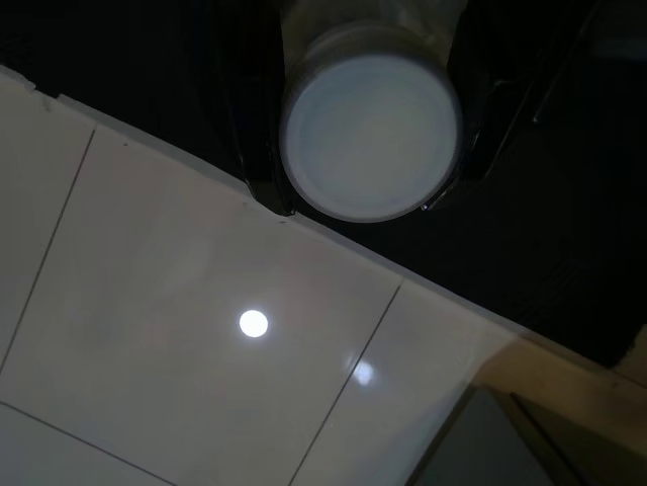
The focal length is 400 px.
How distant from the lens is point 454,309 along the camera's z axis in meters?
0.753

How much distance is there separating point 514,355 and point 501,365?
0.029 meters

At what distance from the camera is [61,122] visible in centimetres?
70.2

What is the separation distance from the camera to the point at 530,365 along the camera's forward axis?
0.777 metres

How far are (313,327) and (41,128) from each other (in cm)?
60.3

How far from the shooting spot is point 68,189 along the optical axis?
0.725 m

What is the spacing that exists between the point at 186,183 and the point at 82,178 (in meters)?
0.190

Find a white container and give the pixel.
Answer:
(369, 136)

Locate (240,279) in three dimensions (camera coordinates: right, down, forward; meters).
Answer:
(-0.154, 0.055, 0.749)

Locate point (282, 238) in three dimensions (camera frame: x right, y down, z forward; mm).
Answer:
(-73, -22, 732)

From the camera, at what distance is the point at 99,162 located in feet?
2.343

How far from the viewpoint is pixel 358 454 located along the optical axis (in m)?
0.819

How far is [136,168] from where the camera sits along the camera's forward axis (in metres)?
0.715

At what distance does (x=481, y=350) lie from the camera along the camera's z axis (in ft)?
2.525

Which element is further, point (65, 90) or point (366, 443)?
point (366, 443)

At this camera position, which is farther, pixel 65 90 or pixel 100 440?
pixel 100 440

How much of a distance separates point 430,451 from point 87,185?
32.89 inches

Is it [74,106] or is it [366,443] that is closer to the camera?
[74,106]
